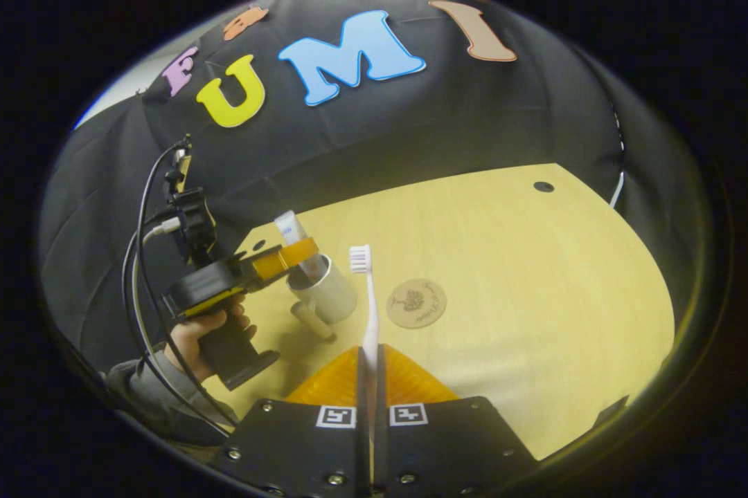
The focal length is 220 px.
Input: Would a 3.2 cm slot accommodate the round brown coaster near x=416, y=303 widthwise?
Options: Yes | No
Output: No
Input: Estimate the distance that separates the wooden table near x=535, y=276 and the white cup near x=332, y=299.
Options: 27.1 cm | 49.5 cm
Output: 27.1 cm
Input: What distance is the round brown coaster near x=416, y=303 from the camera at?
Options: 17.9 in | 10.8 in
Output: 10.8 in
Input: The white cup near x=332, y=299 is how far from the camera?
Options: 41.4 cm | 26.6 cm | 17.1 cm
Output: 26.6 cm
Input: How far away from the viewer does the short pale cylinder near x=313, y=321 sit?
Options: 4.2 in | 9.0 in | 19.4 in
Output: 9.0 in
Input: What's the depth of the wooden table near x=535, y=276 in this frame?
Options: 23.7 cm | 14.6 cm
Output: 23.7 cm
